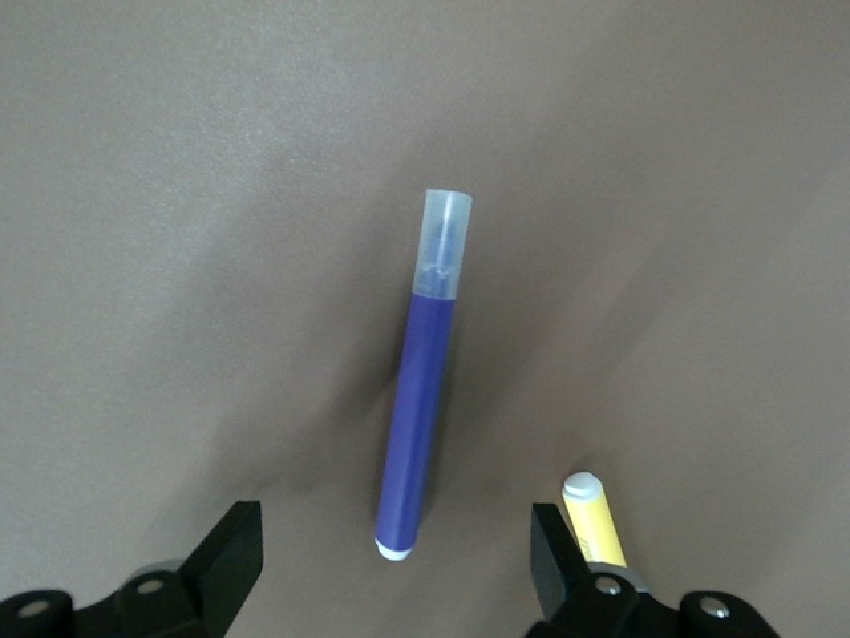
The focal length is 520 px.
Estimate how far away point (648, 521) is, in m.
0.22
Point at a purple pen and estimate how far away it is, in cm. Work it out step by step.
Position in the image: (419, 398)
Endpoints: (391, 558), (449, 192)
Size in the image = sqrt((449 - 391)^2 + (558 - 192)^2) = 371 px
Physical size ≈ 13.1 cm
Depth = focal length * physical size / size in the image = 520 * 13.1 / 371 = 18.4 cm
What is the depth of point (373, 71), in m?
0.17
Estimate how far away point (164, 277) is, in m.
0.16
